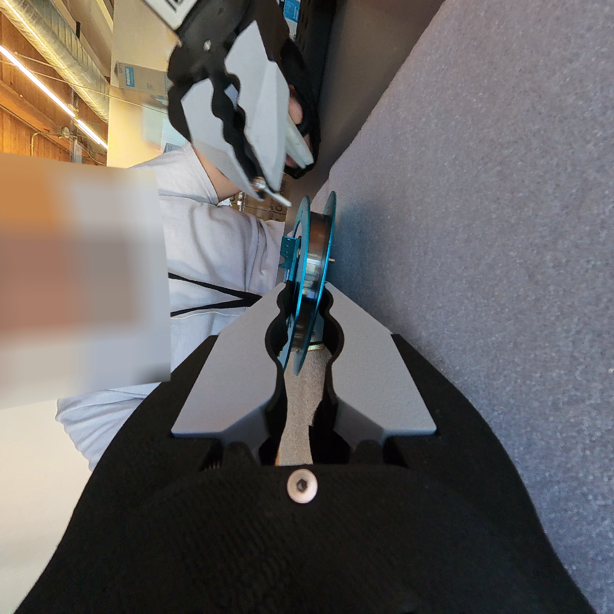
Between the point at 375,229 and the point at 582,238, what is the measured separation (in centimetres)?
9.1

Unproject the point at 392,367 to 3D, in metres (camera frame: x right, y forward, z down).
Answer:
(0.027, 0.082, 0.019)

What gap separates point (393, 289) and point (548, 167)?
6.6 cm

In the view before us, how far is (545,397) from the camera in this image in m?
0.064

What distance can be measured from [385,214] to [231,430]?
12.4 cm

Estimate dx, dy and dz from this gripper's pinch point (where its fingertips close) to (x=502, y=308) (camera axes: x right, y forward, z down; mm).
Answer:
(59, -77, 14)

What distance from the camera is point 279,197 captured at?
0.452 feet

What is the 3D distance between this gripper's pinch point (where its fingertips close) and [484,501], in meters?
0.120

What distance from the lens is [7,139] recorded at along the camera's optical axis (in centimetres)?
284.0

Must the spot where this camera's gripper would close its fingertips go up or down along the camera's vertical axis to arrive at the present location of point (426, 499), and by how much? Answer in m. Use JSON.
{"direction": "down", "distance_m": 0.049}

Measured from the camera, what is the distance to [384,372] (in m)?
0.080

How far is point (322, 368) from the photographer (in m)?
0.188

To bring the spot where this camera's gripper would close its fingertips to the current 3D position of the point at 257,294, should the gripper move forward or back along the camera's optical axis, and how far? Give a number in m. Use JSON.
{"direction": "forward", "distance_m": 0.264}

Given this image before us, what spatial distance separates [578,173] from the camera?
0.207ft

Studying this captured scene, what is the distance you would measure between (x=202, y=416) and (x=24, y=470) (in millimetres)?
2747

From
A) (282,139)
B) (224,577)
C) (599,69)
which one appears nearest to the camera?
(224,577)

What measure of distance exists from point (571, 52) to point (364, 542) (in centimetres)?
12.4

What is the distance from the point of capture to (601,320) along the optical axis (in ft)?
0.185

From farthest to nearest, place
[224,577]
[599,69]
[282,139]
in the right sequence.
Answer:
[282,139] → [599,69] → [224,577]

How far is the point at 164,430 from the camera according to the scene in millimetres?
64

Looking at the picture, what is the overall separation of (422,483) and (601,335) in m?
0.050

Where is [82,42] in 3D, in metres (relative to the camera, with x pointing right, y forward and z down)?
(-2.855, 3.283, -3.377)

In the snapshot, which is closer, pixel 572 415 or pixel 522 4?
pixel 572 415

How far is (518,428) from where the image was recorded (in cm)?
6.8

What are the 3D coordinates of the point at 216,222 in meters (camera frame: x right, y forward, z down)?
(-0.146, 0.419, -0.138)

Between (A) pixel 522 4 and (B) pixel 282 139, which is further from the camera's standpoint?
(B) pixel 282 139

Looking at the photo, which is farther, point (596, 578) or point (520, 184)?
point (520, 184)
